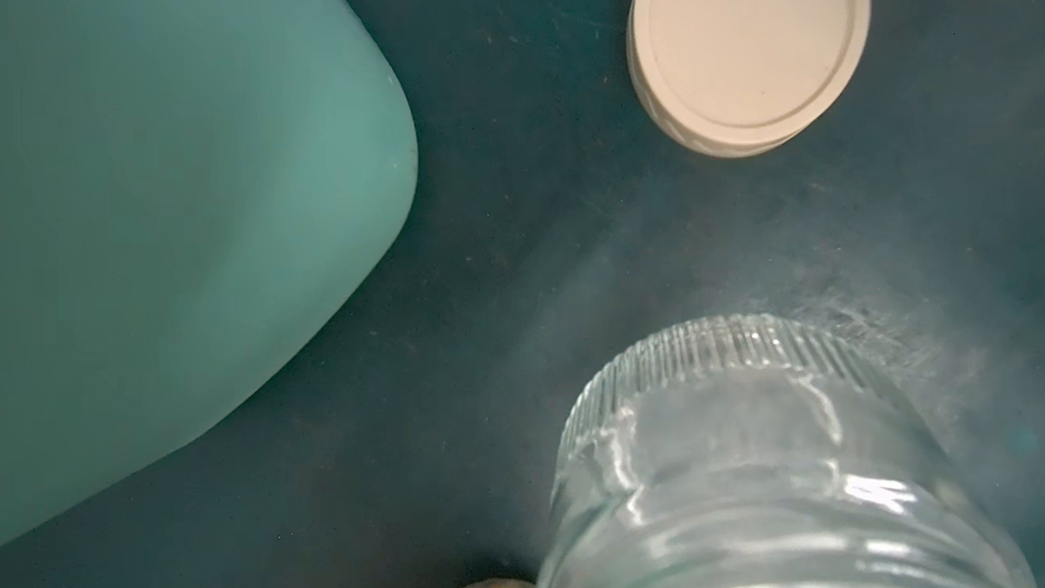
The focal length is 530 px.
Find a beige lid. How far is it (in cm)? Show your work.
Pixel: (750, 5)
Endpoints: (629, 22), (868, 22)
Span in pixels = 868 - 629 = 239 px
Real span ≈ 7.9 cm
Distance from the camera = focal length · real span / span in pixels = 530 · 7.9 / 239 = 17.5 cm
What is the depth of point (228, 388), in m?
0.166
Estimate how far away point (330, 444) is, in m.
0.222
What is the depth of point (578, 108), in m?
0.202
